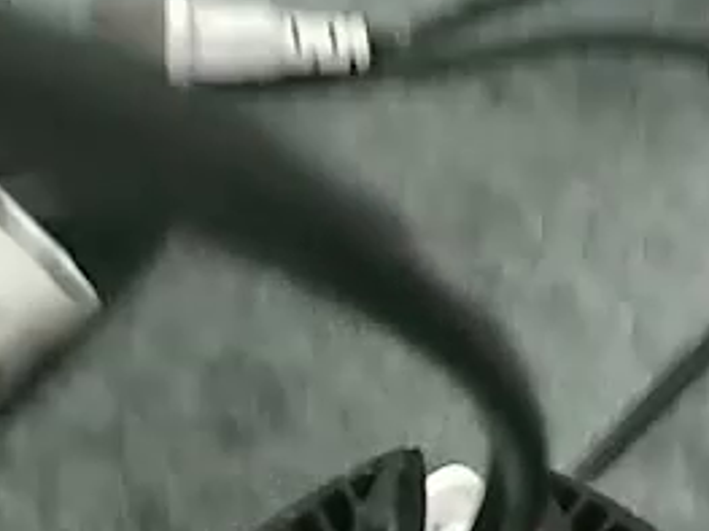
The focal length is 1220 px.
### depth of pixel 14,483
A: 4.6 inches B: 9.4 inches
B

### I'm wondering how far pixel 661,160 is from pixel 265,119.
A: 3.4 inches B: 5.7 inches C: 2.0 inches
A

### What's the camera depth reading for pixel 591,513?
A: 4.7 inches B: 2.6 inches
A

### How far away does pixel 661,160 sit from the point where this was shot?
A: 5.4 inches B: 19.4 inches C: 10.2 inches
C

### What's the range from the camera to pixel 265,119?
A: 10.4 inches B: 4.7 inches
A

